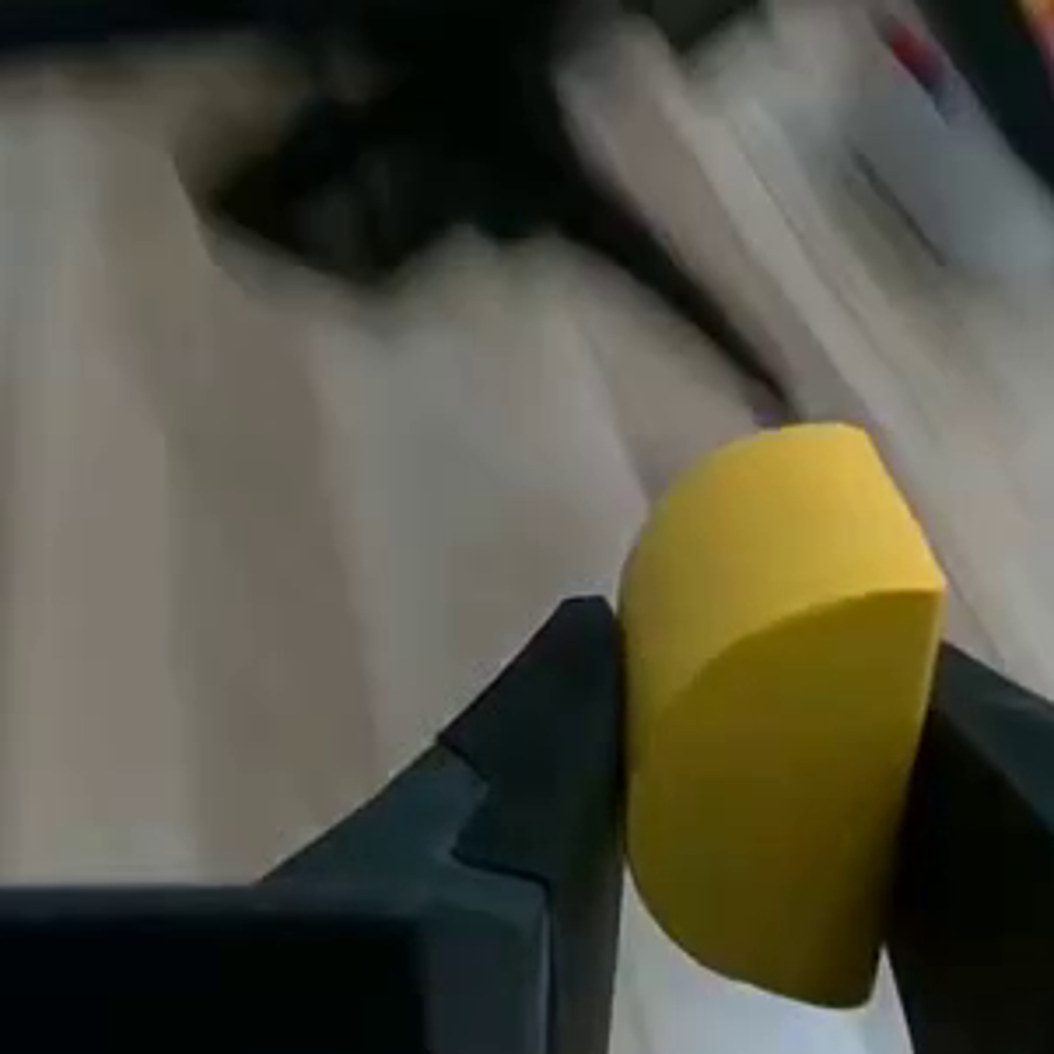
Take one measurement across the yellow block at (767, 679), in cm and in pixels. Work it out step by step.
Physical span ~ 4.5 cm
Edges: (717, 967), (812, 426)
Span in pixels = sqrt((812 - 717)**2 + (967 - 426)**2) = 549 px
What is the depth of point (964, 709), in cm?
8.0
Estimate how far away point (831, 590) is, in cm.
7.9
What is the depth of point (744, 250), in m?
0.405
